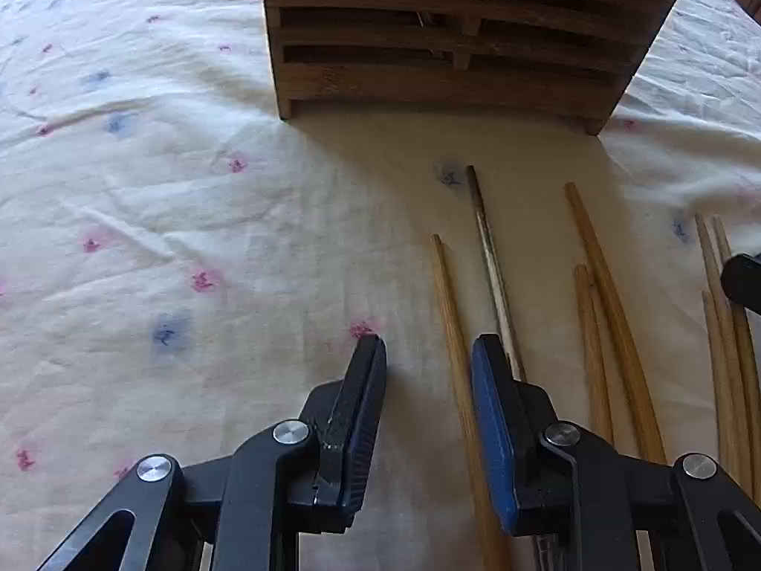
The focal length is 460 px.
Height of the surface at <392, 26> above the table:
4 cm
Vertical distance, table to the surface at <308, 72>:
2 cm
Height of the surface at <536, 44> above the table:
4 cm
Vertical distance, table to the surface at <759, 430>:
0 cm
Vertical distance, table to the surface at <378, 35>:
4 cm
